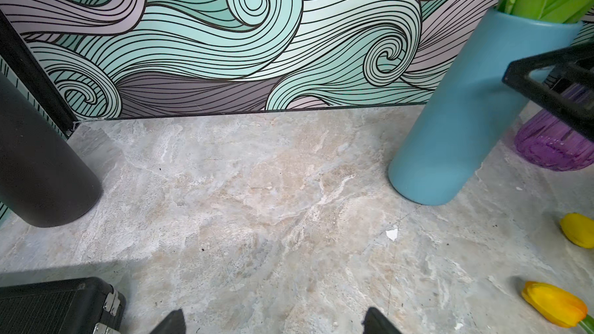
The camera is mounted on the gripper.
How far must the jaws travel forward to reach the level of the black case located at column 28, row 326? ~0.053 meters.
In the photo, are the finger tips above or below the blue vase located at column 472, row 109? Below.
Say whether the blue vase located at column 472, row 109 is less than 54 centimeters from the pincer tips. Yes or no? Yes.
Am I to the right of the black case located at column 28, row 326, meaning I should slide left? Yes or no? Yes.
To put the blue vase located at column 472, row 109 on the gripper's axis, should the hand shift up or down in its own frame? Up.
